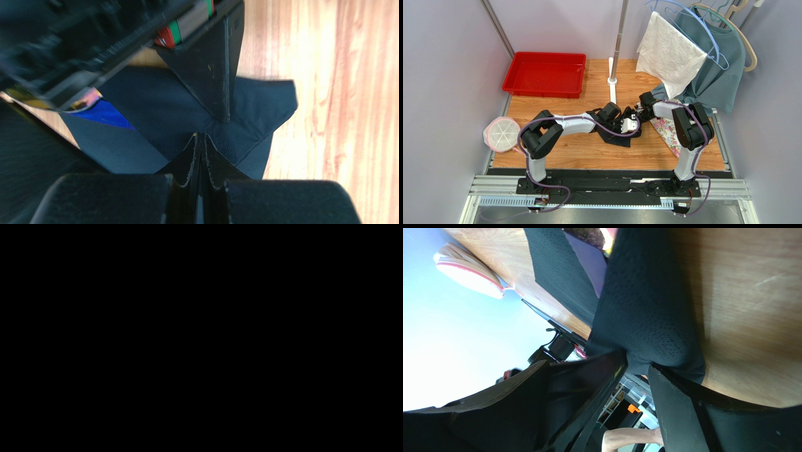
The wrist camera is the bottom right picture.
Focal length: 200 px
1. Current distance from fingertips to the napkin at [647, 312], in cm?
7.8 cm
